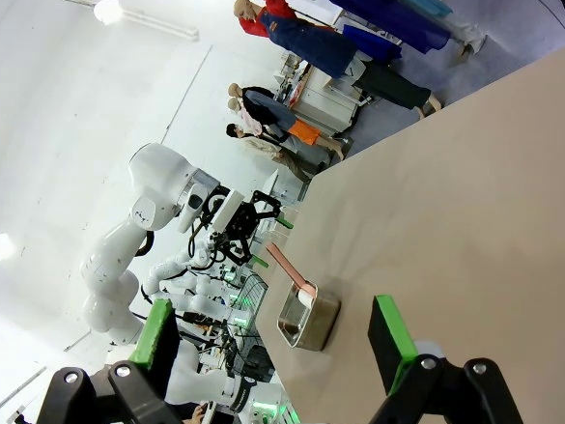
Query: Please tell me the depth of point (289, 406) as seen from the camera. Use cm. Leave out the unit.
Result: 96.4
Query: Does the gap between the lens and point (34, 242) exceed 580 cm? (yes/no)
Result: no
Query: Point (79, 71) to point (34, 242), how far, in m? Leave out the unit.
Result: 2.370
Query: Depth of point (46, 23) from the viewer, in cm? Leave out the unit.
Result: 363.6
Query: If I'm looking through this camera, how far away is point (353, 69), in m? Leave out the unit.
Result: 2.281
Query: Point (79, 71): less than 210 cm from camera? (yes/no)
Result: no
